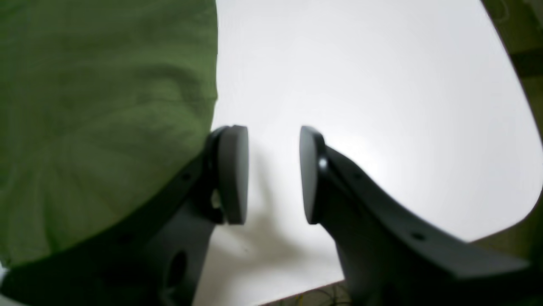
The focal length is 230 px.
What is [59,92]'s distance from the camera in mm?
212

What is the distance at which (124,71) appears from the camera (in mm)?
209

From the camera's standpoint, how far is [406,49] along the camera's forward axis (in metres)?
0.224

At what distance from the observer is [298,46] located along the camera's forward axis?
22.6 centimetres

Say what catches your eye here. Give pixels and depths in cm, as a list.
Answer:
- green cloth [97, 120]: 20.6 cm

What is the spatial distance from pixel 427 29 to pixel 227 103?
20.8 centimetres

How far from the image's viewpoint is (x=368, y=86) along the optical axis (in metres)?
0.221

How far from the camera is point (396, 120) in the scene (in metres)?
0.218

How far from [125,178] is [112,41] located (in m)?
0.129

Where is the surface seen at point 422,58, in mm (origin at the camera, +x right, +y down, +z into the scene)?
(145, -91, 223)

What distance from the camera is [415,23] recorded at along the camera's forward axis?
0.226m

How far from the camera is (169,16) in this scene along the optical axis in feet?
0.716

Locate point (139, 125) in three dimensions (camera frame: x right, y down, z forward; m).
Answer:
(-0.117, -0.024, 0.204)

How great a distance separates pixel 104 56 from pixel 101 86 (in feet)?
0.096

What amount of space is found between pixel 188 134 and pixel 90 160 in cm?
8.6
